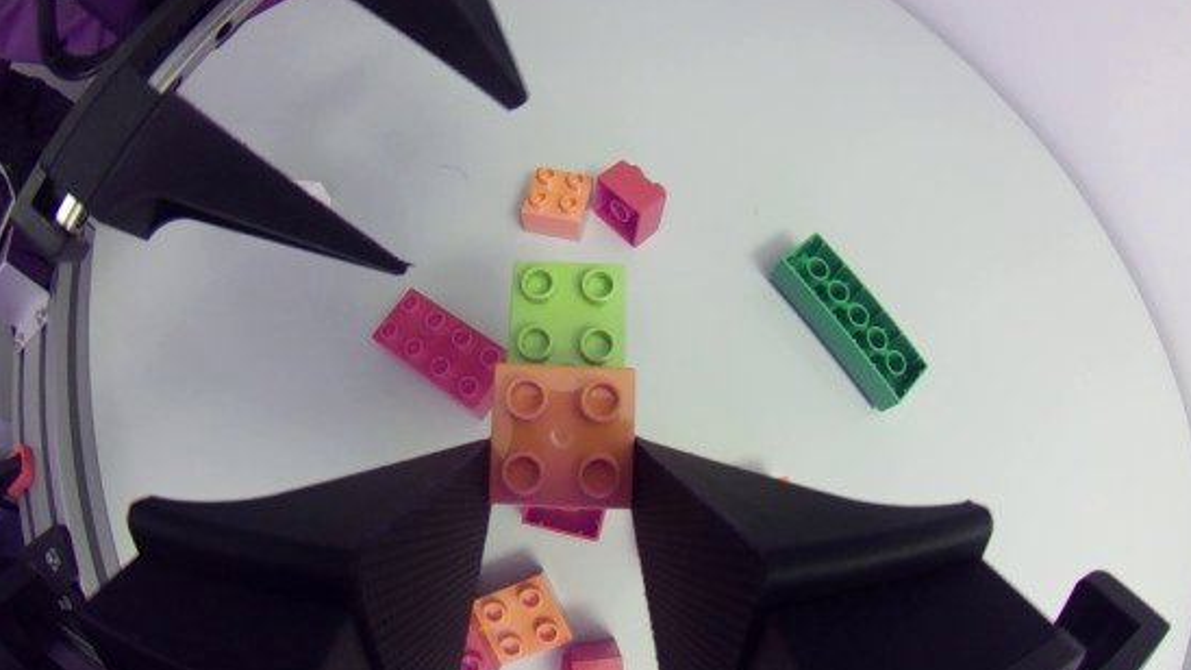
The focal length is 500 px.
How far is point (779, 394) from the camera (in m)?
0.225
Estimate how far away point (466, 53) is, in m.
0.132
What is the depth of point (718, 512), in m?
0.055
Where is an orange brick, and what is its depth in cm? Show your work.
Location: (559, 438)
Edges: (490, 438), (635, 438)
Size in the image = 635 − 490 = 145 px
Real size ≈ 3.2 cm
Depth = focal length × real size / size in the image = 500 × 3.2 / 145 = 11.0 cm
